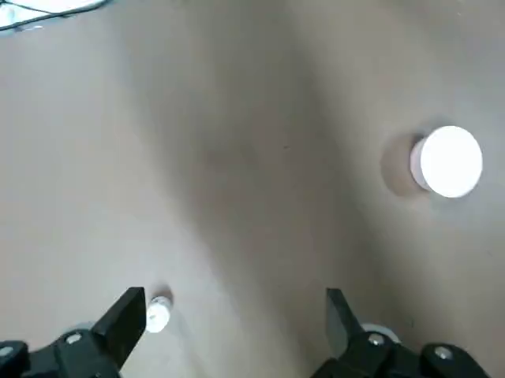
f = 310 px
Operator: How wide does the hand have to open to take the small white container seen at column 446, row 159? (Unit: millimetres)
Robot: 119 mm
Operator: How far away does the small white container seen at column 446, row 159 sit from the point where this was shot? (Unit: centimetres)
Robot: 52.0 cm
